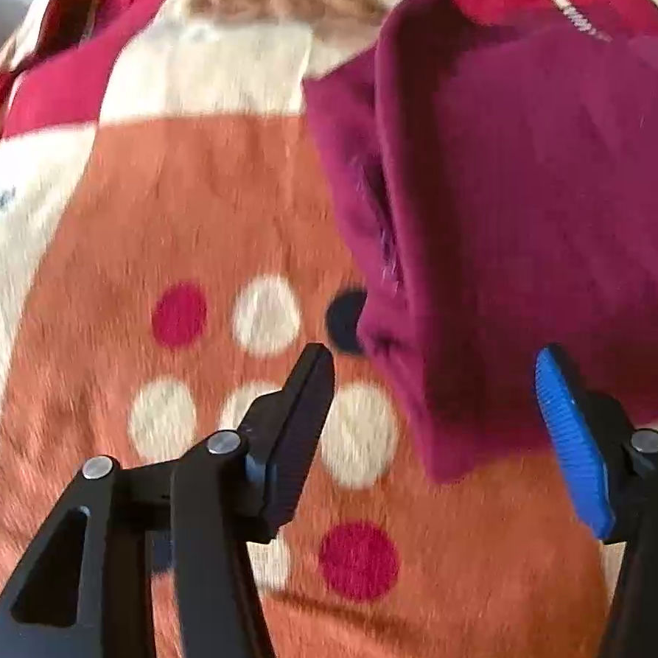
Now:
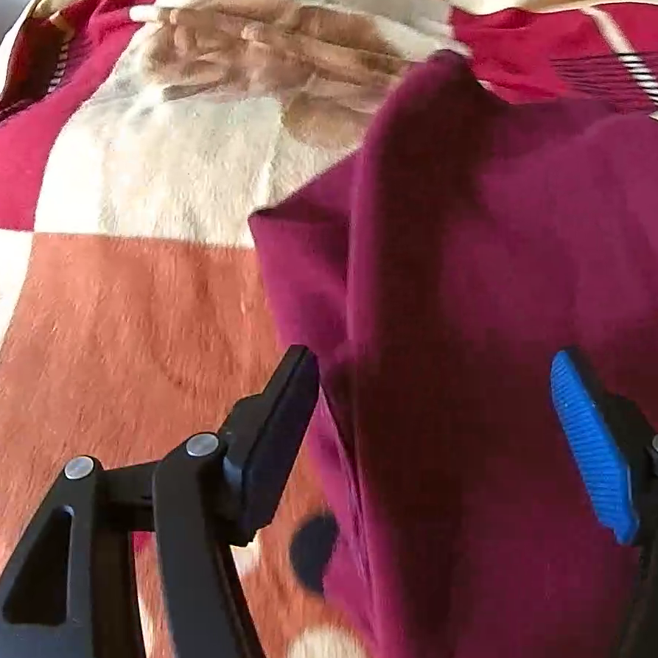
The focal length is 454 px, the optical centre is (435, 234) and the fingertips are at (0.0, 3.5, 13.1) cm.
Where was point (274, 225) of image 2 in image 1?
[319, 89]
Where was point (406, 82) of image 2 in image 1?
out of view
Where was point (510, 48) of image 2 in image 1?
[473, 6]
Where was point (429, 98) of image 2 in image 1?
[423, 9]
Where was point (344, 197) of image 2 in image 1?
[368, 67]
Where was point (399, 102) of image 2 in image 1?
[404, 9]
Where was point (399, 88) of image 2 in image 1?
[401, 3]
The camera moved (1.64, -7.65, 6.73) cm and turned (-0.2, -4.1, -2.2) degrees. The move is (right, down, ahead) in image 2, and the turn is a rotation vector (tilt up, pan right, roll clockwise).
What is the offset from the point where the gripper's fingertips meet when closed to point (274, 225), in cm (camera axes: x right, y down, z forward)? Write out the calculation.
In image 1: (319, 89)
Lens distortion: too large to triangulate
Estimated depth ≈ 14.9 cm
Right of the camera ≈ -5.5 cm
Down from the camera ≈ -0.3 cm
Offset = (right, down, depth) - fingertips = (-5.5, -0.3, 14.9) - (0.0, 3.5, 13.1) = (-5.5, -3.8, 1.8) cm
If I closed now, would that point be between the fingertips? no
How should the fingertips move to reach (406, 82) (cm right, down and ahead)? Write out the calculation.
In image 1: out of view, so can't triangulate
Estimated depth ≈ 15.9 cm
Right of the camera ≈ -1.1 cm
Down from the camera ≈ -5.6 cm
Offset = (right, down, depth) - fingertips = (-1.1, -5.6, 15.9) - (0.0, 3.5, 13.1) = (-1.1, -9.1, 2.8) cm
If I closed now, would that point be between the fingertips? no
